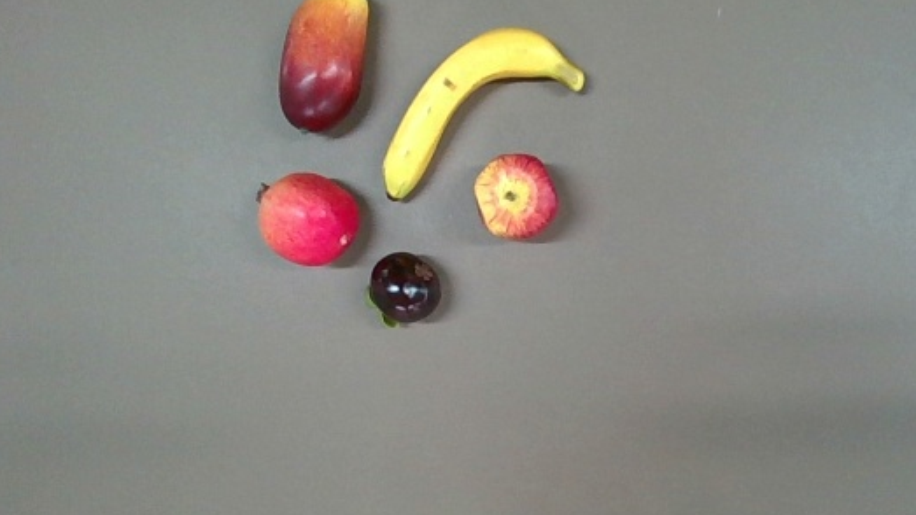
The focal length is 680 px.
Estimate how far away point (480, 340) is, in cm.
61.4
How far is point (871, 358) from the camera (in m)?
0.59
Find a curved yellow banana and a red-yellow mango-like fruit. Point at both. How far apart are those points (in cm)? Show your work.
Curved yellow banana: at (501, 53), depth ≈ 54.9 cm
Red-yellow mango-like fruit: at (326, 35), depth ≈ 54.0 cm
Offset in the image plane ≈ 14.0 cm
Depth offset = 54.9 − 54.0 = 0.9 cm
Total distance = √(offset in the image plane² + depth offset²) = √(14.0² + 0.9²) = 14.0 cm
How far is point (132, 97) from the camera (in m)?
0.61
